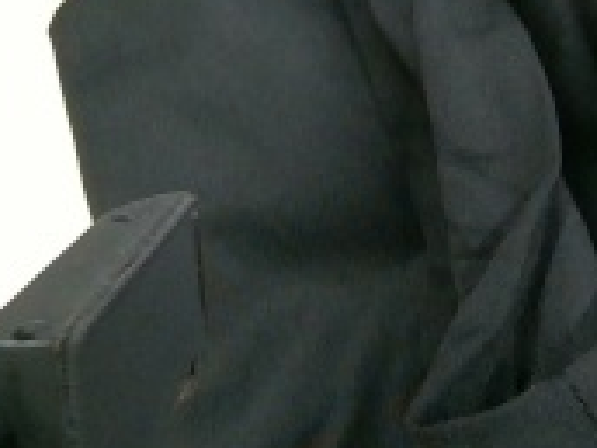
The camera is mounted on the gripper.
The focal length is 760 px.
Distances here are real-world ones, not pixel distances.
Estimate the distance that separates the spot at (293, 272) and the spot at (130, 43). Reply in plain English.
The segment joining the spot at (293, 272) and the spot at (130, 43) has a length of 6.9 centimetres.

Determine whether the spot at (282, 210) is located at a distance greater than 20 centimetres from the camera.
no

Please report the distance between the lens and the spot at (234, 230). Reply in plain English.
The spot at (234, 230) has a depth from the camera of 16.7 centimetres.

